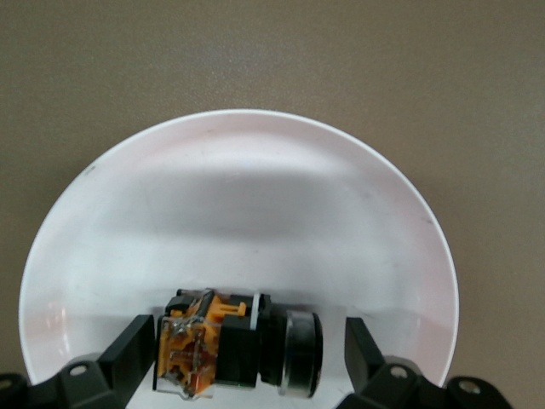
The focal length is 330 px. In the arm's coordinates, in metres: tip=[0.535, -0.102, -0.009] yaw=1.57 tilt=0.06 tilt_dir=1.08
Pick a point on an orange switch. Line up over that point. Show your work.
Orange switch: pixel (213, 349)
Where the gripper would land: (252, 326)
Gap right in the image ≈ -0.015 m
Gap up in the image ≈ 0.006 m, ignoring height (the point only appears below the landing spot because of the viewpoint)
Image right, in the arm's axes = (cos(yaw), sin(yaw)) = (cos(1.57), sin(1.57)) = (0.001, 1.000)
Image up, in the arm's axes = (-sin(yaw), cos(yaw)) = (-1.000, 0.001)
Move = gap right × image right + gap up × image up = -0.015 × (0.001, 1.000) + 0.006 × (-1.000, 0.001) = (-0.006, -0.015) m
Goal = tip + move = (0.535, -0.102) + (-0.006, -0.015) = (0.529, -0.117) m
Distance to move = √((-0.006)² + (-0.015)²) = 0.016 m
Lined up already (within 0.02 m)? 0.016 < 0.02, so yes
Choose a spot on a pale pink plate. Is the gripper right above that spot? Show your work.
Pale pink plate: pixel (238, 197)
Where the gripper would land: (252, 326)
Gap right in the image ≈ -0.004 m
Gap up in the image ≈ 0.065 m
Image right, in the arm's axes = (cos(yaw), sin(yaw)) = (cos(1.57), sin(1.57)) = (0.001, 1.000)
Image up, in the arm's axes = (-sin(yaw), cos(yaw)) = (-1.000, 0.001)
Move = gap right × image right + gap up × image up = -0.004 × (0.001, 1.000) + 0.065 × (-1.000, 0.001) = (-0.065, -0.004) m
Goal = tip + move = (0.535, -0.102) + (-0.065, -0.004) = (0.470, -0.106) m
Distance to move = √((-0.065)² + (-0.004)²) = 0.065 m
Lined up (within 0.02 m)? 0.065 ≥ 0.02, so no
